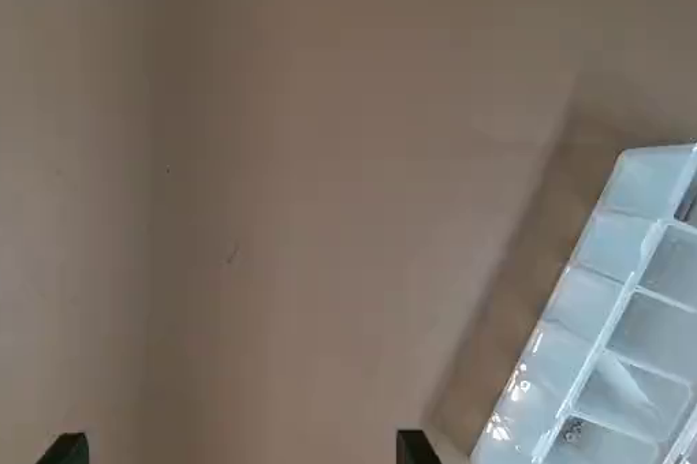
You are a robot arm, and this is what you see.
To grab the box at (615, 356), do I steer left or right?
Right
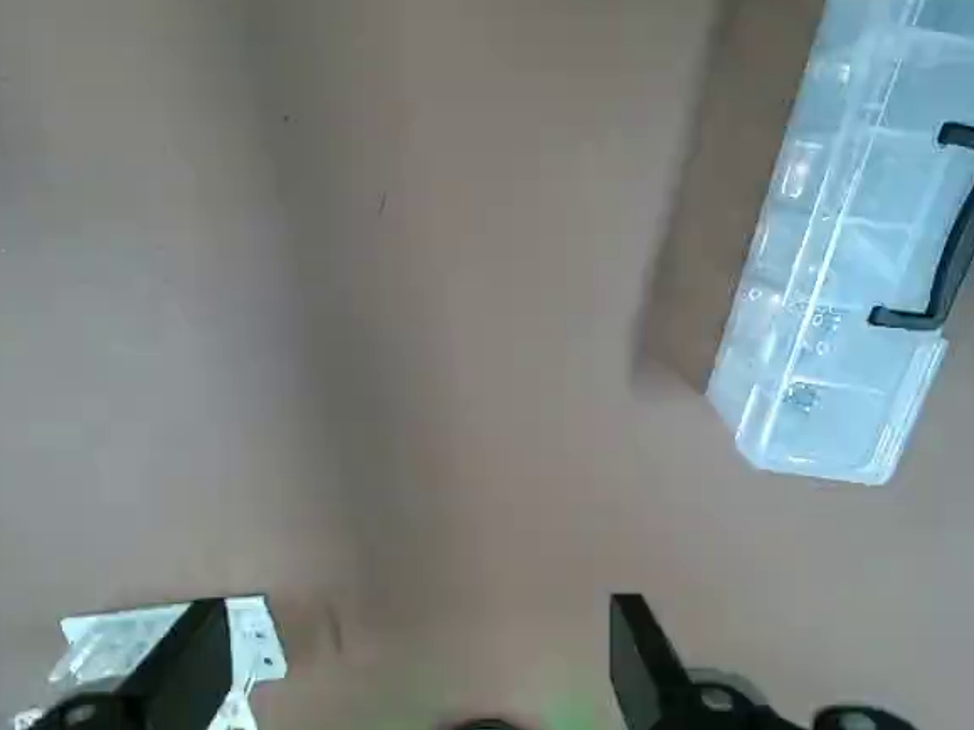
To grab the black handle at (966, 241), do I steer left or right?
Right
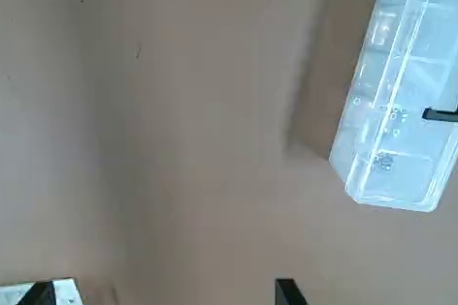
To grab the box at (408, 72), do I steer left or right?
Right
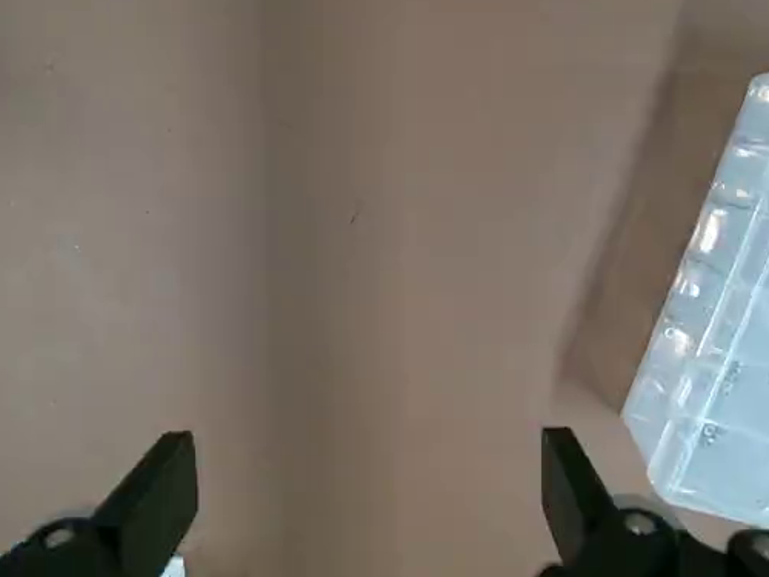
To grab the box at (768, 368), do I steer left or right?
Right
